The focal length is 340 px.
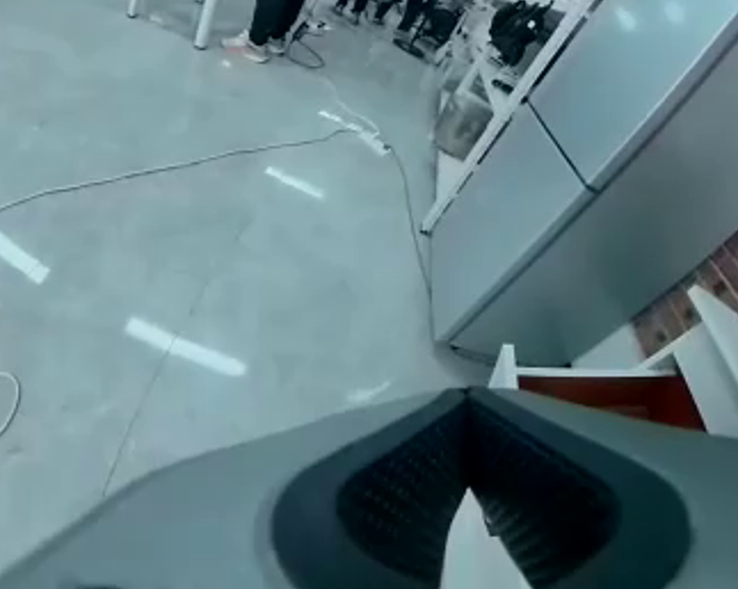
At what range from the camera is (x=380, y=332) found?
3.408 ft

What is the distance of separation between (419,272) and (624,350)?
76.9 cm

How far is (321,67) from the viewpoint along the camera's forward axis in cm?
193.4

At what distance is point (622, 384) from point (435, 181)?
1.45 metres

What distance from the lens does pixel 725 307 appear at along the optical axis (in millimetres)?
328

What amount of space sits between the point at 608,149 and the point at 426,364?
763 mm

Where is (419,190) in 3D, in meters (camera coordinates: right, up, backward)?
(0.227, 0.488, -1.558)

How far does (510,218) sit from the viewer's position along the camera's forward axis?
2.643 ft

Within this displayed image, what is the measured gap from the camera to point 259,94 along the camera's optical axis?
58.22 inches

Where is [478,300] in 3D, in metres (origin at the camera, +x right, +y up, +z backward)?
(0.281, -0.020, -0.868)

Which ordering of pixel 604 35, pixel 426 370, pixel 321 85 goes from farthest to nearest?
pixel 321 85 → pixel 426 370 → pixel 604 35

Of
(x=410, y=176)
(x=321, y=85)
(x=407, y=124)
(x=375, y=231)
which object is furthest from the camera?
(x=407, y=124)

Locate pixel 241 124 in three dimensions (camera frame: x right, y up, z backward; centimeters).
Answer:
(-55.5, 67.0, -131.3)

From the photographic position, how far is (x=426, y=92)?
2506 mm

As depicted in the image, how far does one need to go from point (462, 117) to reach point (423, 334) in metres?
1.04

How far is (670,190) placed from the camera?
535mm

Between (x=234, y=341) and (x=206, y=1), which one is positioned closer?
(x=234, y=341)

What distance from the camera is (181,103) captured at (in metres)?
1.23

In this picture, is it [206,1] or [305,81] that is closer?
[206,1]

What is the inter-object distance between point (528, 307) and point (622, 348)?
1.448 ft

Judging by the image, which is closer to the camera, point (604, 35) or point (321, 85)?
point (604, 35)

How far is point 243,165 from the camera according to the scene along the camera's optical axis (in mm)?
1190

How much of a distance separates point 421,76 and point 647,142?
111.52 inches
